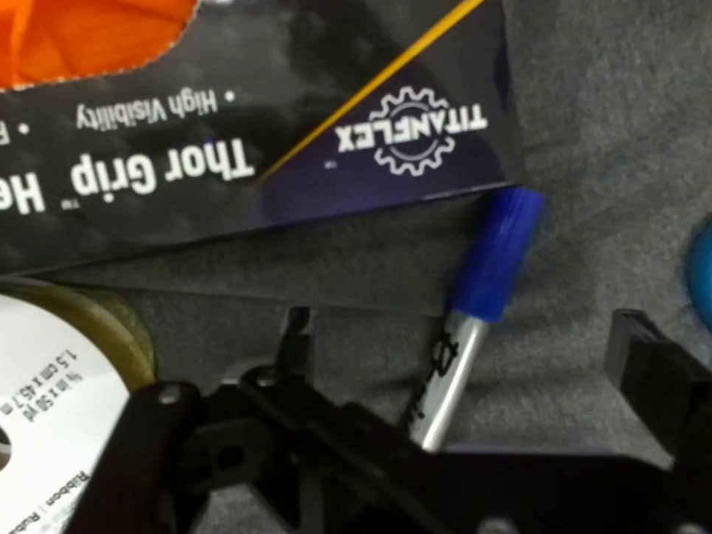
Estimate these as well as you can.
**Question:** What's the camera depth reading for the blue marker at (497, 256)?
[a] 18 cm
[b] 9 cm
**Answer:** a

**Question:** If I'm looking through this camera, how far away is the white ribbon spool at (41, 371)?
[a] 17 cm
[b] 54 cm
[c] 10 cm
[d] 30 cm
**Answer:** a

**Question:** Give the depth of pixel (696, 60) relative to the camera.
[a] 19 cm
[b] 28 cm
[c] 13 cm
**Answer:** a

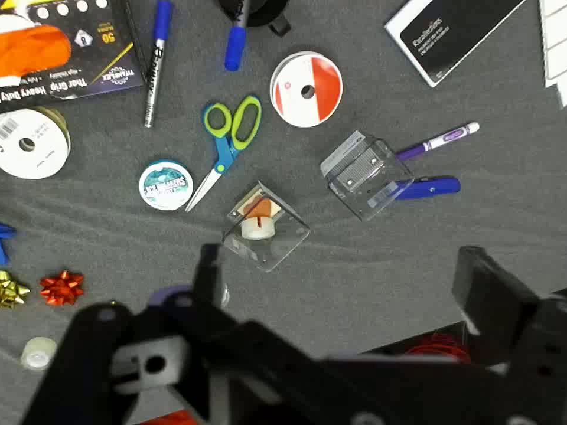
**Question:** What's the camera depth reading for pixel (104, 65)?
[a] 50 cm
[b] 88 cm
[c] 156 cm
**Answer:** a

**Question:** If I'm looking through this camera, how far away is the blue marker at (154, 77)?
[a] 124 cm
[b] 83 cm
[c] 38 cm
[d] 56 cm
**Answer:** d

**Question:** Give the depth of pixel (407, 202) relative to the camera.
[a] 79 cm
[b] 173 cm
[c] 117 cm
**Answer:** a

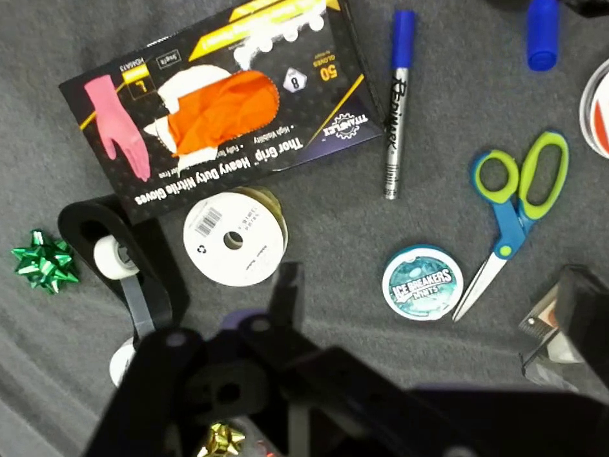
**Question:** What's the camera depth reading for the dark grey tablecloth at (334, 236)?
[a] 48 cm
[b] 394 cm
[c] 96 cm
[d] 195 cm
**Answer:** a

**Question:** If I'm looking through this camera, how far away is pixel (494, 302)?
[a] 27 cm
[b] 48 cm
**Answer:** b

**Question:** Give the depth of the nitrile glove box at (221, 114) relative to the camera.
[a] 61 cm
[b] 38 cm
**Answer:** b

